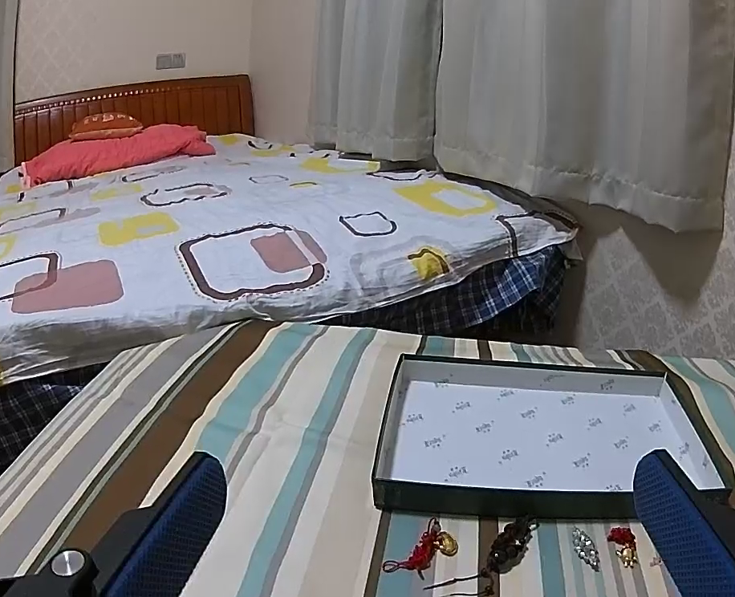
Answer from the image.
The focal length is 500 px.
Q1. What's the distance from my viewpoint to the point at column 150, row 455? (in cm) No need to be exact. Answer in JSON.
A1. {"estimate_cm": 45}

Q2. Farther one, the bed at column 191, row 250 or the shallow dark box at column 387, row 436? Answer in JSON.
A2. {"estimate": "bed"}

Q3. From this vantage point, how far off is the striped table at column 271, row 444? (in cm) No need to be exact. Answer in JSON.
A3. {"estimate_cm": 47}

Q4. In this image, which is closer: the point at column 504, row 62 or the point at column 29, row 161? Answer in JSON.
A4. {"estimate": "point at column 504, row 62"}

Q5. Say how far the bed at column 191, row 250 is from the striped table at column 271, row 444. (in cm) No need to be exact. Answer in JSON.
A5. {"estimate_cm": 52}

